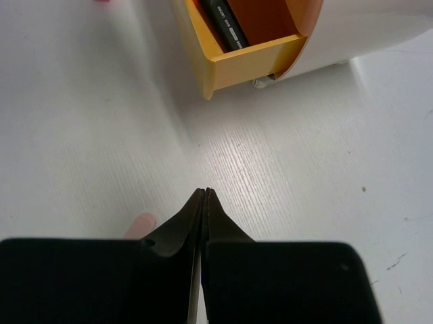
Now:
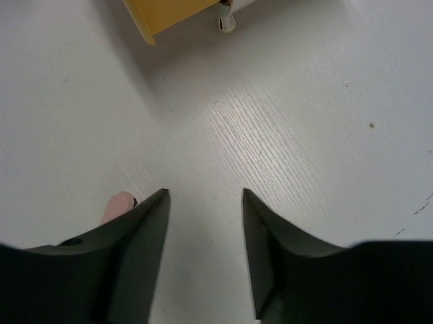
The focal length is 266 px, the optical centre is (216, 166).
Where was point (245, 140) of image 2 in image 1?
[258, 183]
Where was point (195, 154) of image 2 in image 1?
[213, 188]
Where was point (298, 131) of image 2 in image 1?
[304, 183]
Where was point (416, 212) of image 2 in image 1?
[388, 268]
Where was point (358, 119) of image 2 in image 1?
[354, 182]
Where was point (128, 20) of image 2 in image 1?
[173, 58]
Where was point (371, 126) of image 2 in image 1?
[363, 190]
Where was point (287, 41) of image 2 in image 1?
[307, 105]
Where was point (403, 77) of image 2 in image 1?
[394, 153]
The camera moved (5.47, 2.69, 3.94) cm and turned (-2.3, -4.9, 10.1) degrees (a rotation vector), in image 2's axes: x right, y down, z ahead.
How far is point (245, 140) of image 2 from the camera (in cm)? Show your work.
Match in image 1: (258, 183)
Lens distortion: small
With the camera's turn undone = (258, 183) rotated by (2.3, 4.9, -10.1) degrees = (283, 163)
Shift in x = 283 − 245 = 38 px
Pixels from centre = 283 − 216 = 67 px
Depth = (focal length × move right − pixels from centre × move ahead) / shift = (266 × 5.47 − 67 × 3.94) / 38 = (1455.02 − 263.98) / 38 = 1191.04 / 38 = 31.3 cm
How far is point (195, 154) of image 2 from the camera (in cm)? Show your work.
Match in image 1: (213, 188)
Lens distortion: small
With the camera's turn undone = (213, 188) rotated by (2.3, 4.9, -10.1) degrees = (239, 176)
Shift in x = 239 − 195 = 44 px
Pixels from centre = 239 − 216 = 23 px
Depth = (focal length × move right − pixels from centre × move ahead) / shift = (266 × 5.47 − 23 × 3.94) / 44 = (1455.02 − 90.62) / 44 = 1364.4 / 44 = 31.0 cm
